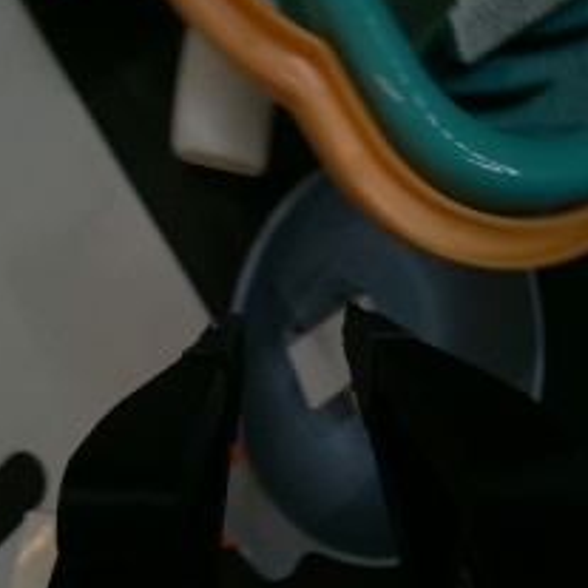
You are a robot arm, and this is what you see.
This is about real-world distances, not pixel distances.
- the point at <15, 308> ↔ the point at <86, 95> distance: 7.7 centimetres.
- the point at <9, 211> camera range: 19.3 centimetres.
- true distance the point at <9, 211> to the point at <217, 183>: 9.5 centimetres.
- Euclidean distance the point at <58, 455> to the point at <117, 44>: 13.8 centimetres.
